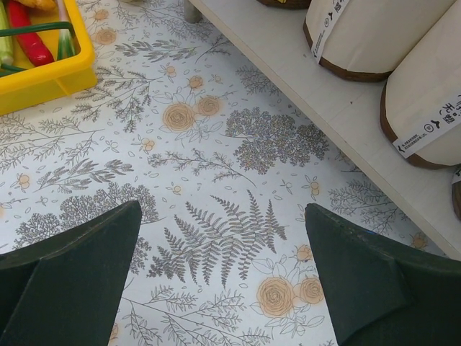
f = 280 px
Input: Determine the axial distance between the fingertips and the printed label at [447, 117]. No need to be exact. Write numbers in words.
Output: ninety-eight millimetres
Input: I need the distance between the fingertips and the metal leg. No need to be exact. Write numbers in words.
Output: three hundred forty-three millimetres
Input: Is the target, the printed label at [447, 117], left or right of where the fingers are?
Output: right
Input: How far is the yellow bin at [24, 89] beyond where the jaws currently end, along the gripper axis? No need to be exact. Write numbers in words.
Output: one hundred ninety millimetres
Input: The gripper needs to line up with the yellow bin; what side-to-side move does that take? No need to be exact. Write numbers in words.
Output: left by two hundred twenty-three millimetres
